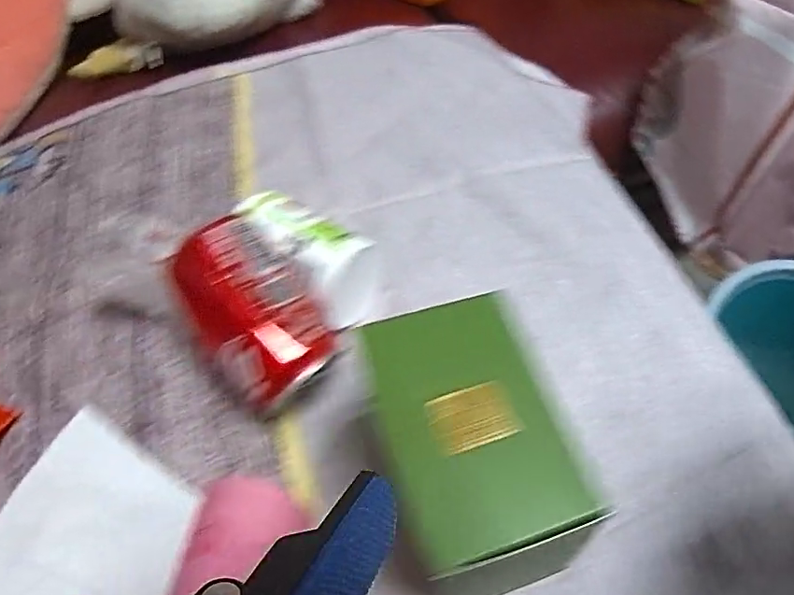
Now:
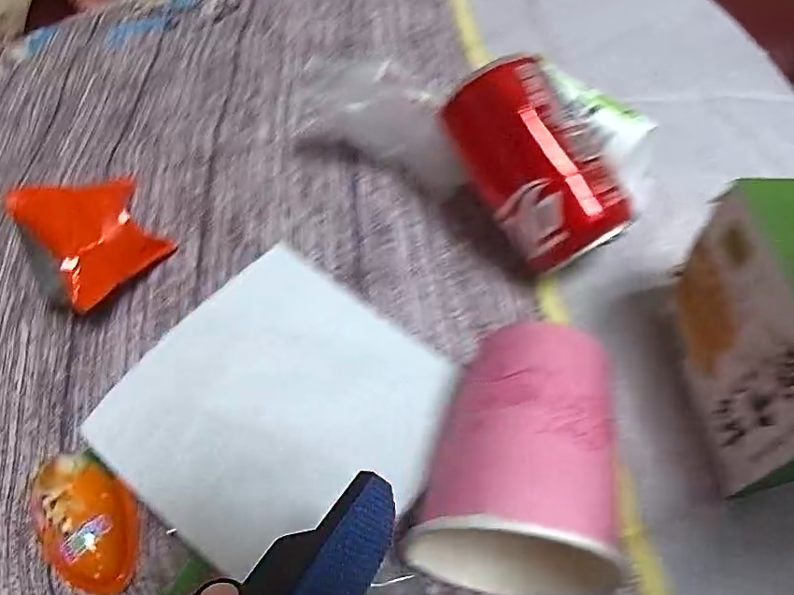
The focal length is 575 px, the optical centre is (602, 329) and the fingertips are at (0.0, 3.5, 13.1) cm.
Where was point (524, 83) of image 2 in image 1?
[213, 248]
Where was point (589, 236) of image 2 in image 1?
[286, 380]
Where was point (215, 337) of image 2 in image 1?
[43, 494]
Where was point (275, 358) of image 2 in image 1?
[78, 511]
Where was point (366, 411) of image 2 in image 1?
[138, 555]
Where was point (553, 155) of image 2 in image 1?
[242, 312]
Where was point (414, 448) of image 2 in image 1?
[173, 583]
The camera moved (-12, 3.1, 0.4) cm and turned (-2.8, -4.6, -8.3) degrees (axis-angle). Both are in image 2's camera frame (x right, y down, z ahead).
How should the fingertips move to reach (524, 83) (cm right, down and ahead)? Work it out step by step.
Match in image 1: (213, 248)
Lens distortion: too large to triangulate
Estimated depth ≈ 22.8 cm
Right of the camera ≈ -3.3 cm
Down from the camera ≈ -10.5 cm
From the fingertips = (right, down, depth) − fingertips = (-3.3, -10.5, 22.8) − (0.0, 3.5, 13.1) = (-3.3, -14.0, 9.7) cm
Between the fingers? no
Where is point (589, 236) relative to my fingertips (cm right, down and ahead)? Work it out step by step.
Match in image 1: (286, 380)
Lens distortion: too large to triangulate
Estimated depth ≈ 23.8 cm
Right of the camera = (x − centre x) × depth / focal length = (589 − 602) × 23.8 / 575 = -0.5 cm
Down from the camera = (y − centre y) × depth / focal length = (236 − 329) × 23.8 / 575 = -3.8 cm
From the fingertips = (right, down, depth) − fingertips = (-0.5, -3.8, 23.8) − (0.0, 3.5, 13.1) = (-0.5, -7.3, 10.7) cm
Between the fingers? no
